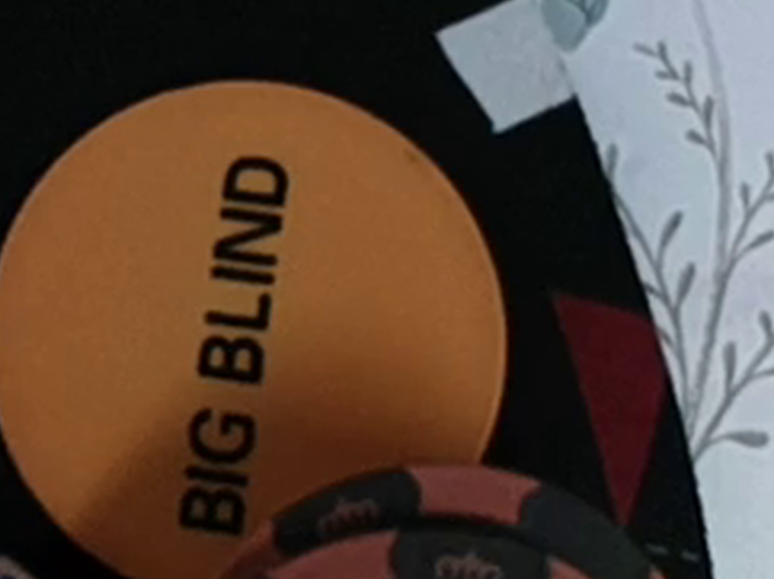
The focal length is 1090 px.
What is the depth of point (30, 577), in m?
0.09
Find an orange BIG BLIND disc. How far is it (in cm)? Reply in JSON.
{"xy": [244, 311], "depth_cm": 9.8}
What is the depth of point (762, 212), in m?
0.10
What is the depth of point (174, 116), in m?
0.10
